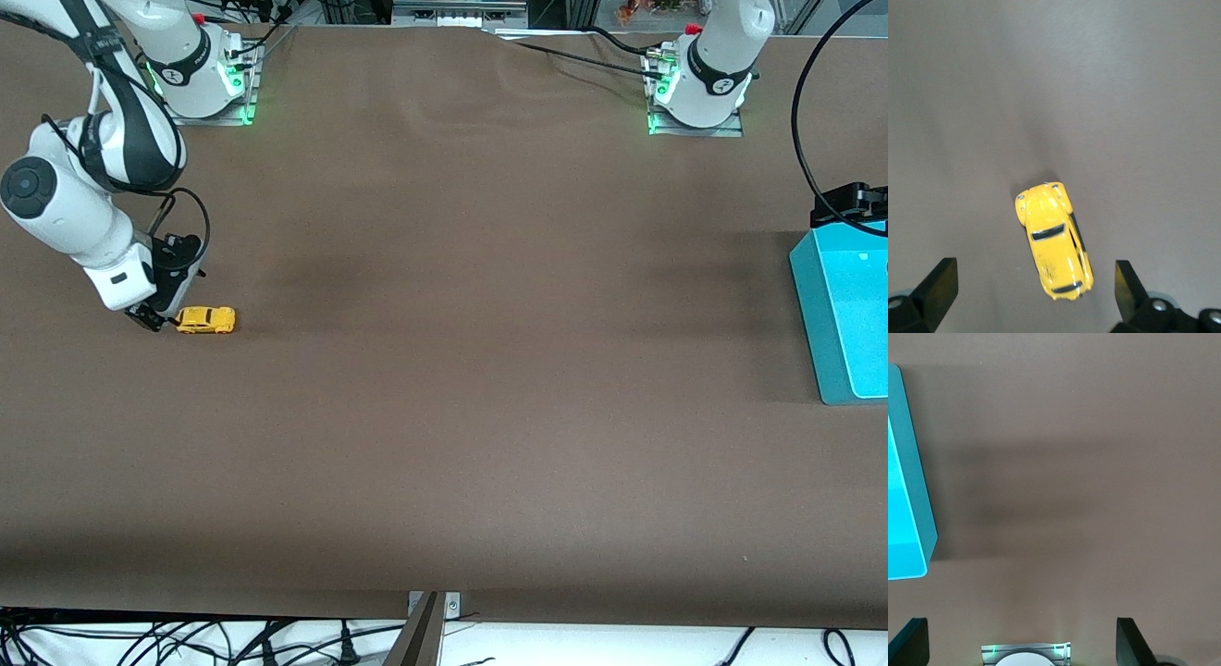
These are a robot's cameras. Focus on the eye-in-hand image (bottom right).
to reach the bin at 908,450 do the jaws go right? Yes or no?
No.

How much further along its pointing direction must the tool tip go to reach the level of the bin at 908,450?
12 in.

